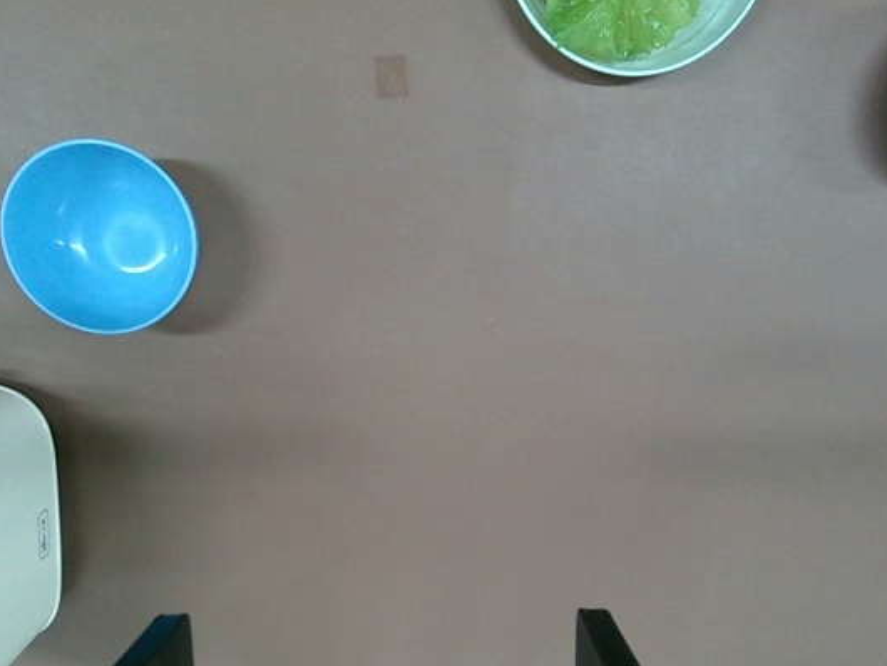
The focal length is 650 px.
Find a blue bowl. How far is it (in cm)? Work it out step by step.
Location: (97, 228)
Edge pixels: (33, 301), (163, 171)
Size in the image = √((163 − 33)² + (301 − 171)²) = 184 px
Actual size ≈ 13.2 cm
Depth = focal length × actual size ÷ size in the image = 650 × 13.2 ÷ 184 = 46.6 cm
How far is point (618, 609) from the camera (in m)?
0.60
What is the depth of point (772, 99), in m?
0.50
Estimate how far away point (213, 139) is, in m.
0.49
